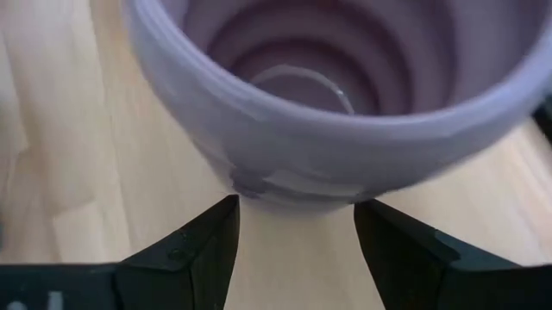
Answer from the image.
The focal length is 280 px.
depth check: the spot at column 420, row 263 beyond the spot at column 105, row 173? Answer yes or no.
No.
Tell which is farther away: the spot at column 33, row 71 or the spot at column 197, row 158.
The spot at column 33, row 71.
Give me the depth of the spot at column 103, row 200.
10.9 inches.
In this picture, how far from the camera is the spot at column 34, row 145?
11.4 inches.
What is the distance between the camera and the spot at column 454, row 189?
11.5 inches.
